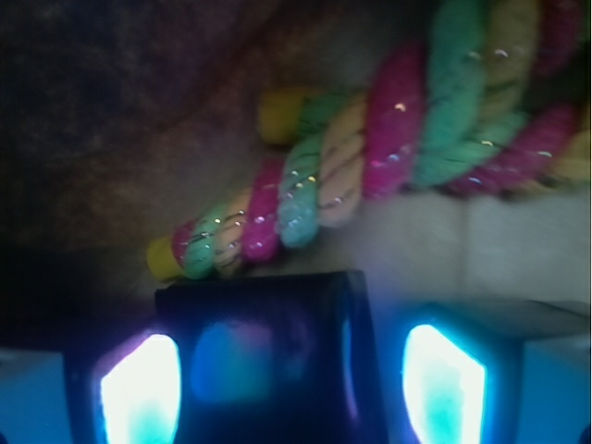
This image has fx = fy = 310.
Need depth of the spot at (317,147) from the camera. [millimetres] Answer in JSON. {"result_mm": 71}
How far from the camera would you say the spot at (529,179) is? [millimetres] Answer in JSON. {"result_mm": 68}
How far is it from the spot at (317,147) over to the spot at (500,221)? [millimetres] Answer in JSON. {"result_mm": 55}
The spot at (552,106) — depth? [millimetres] Answer in JSON. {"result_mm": 64}
How far into the scene is the spot at (279,80), counting from the camera? [millimetres] Answer in JSON. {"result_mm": 84}
So how far away from us is the spot at (318,63) in this picture? [millimetres] Answer in JSON. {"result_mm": 82}
I'd like to know the distance between the spot at (529,179) and the spot at (318,63). [millimetres] Answer in JSON. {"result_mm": 61}
Please tell me the depth of the spot at (317,257) as seen from the camera. [millimetres] Answer in JSON. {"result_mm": 91}
